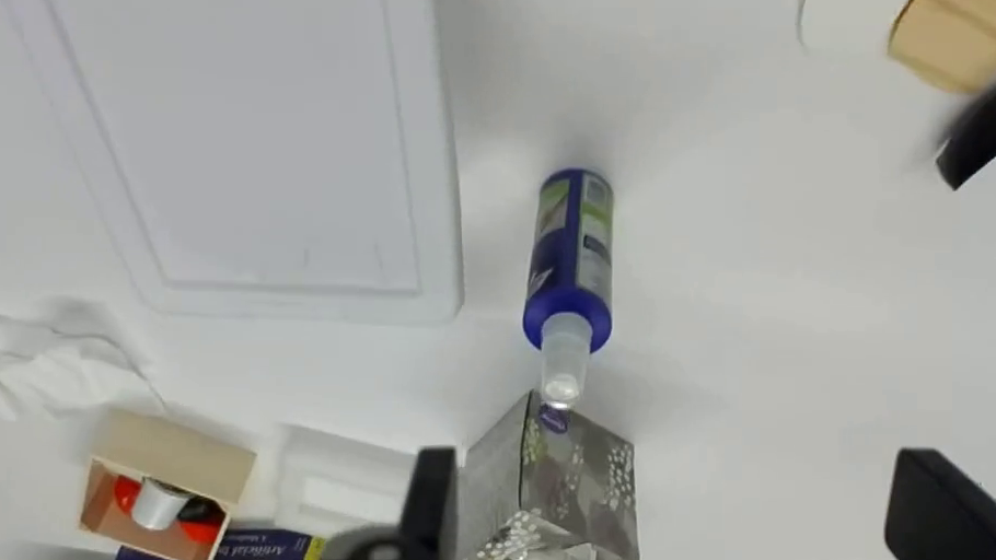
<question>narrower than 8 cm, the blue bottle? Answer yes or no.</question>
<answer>Yes.</answer>
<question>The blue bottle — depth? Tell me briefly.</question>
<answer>Approximately 44.9 cm.</answer>
